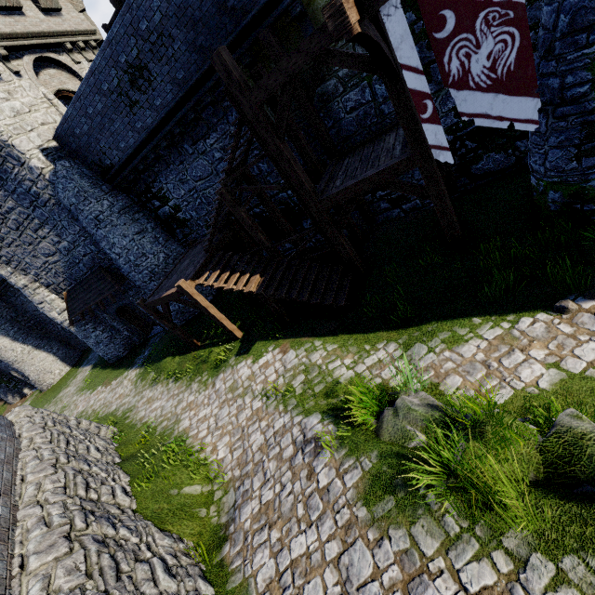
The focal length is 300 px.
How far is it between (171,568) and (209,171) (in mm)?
12904

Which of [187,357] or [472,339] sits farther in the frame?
[187,357]

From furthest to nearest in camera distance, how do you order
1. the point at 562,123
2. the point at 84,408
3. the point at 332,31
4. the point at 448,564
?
the point at 84,408, the point at 562,123, the point at 332,31, the point at 448,564

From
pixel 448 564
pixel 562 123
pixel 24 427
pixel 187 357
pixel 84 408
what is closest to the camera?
pixel 448 564

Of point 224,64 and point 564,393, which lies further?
point 224,64

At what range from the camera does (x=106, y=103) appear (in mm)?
11453

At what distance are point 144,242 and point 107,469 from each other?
10378 millimetres

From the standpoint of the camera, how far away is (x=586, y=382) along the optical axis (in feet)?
14.9

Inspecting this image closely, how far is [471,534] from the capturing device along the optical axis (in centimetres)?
328

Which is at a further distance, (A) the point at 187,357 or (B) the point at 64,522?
(A) the point at 187,357

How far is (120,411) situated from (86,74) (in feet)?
46.5

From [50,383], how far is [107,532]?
28.6 m

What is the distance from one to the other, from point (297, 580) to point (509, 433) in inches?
143

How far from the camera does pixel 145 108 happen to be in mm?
11141

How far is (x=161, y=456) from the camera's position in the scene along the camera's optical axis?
891cm

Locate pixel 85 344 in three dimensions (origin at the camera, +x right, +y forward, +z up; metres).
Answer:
(-20.33, 28.47, -4.49)

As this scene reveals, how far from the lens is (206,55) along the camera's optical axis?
30.5 ft

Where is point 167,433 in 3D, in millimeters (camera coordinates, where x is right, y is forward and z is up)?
(-4458, 10227, -4682)

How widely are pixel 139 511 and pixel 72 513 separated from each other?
174 cm

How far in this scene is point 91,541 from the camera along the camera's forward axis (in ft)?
15.5

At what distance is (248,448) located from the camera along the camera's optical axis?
7578 millimetres

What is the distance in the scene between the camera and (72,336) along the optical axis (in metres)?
27.8

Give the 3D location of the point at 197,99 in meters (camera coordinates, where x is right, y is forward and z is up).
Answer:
(-3.50, 10.42, 6.95)
